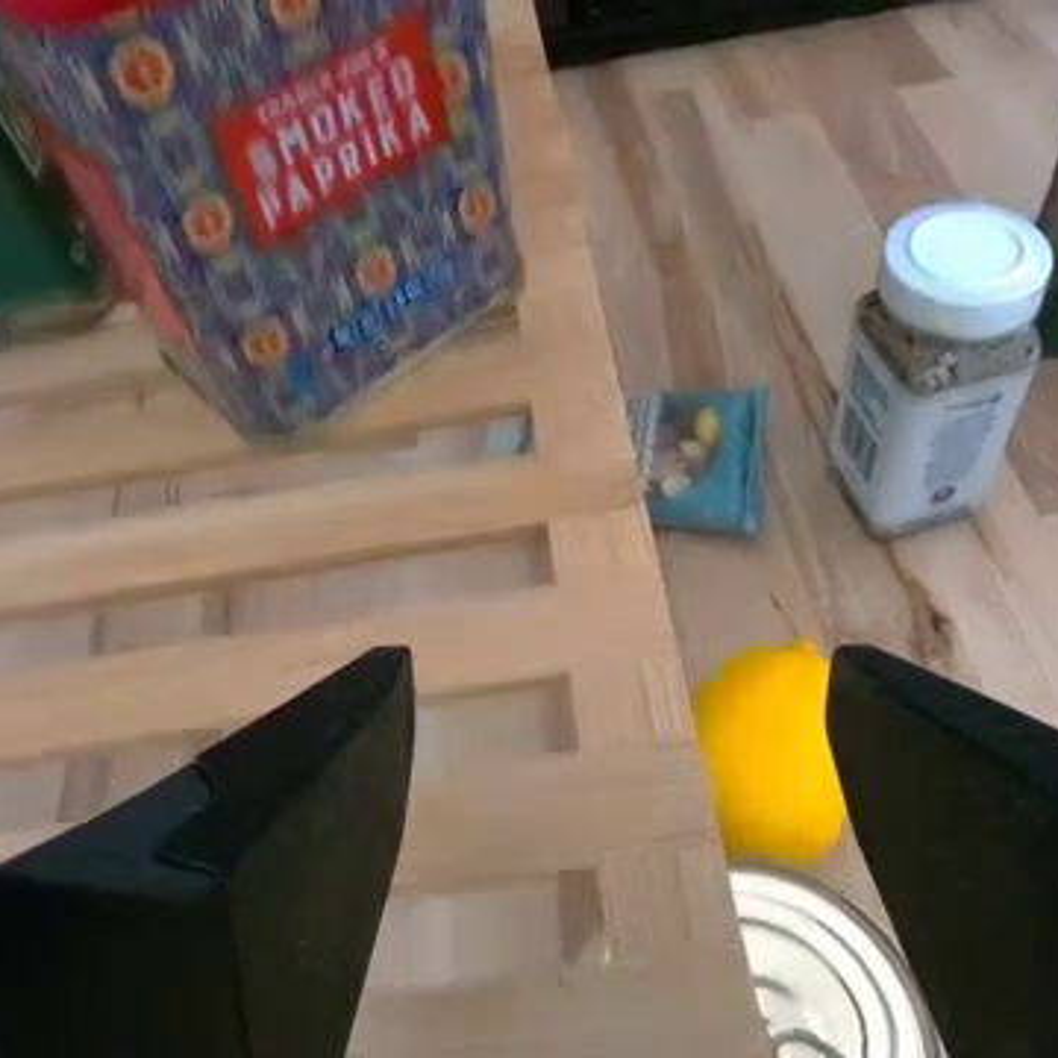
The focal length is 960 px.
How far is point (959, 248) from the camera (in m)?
0.27
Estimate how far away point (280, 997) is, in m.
0.07
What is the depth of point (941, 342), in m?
0.27
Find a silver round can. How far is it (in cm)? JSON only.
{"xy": [841, 1000], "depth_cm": 22.3}
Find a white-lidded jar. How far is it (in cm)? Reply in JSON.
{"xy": [944, 342], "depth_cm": 27.2}
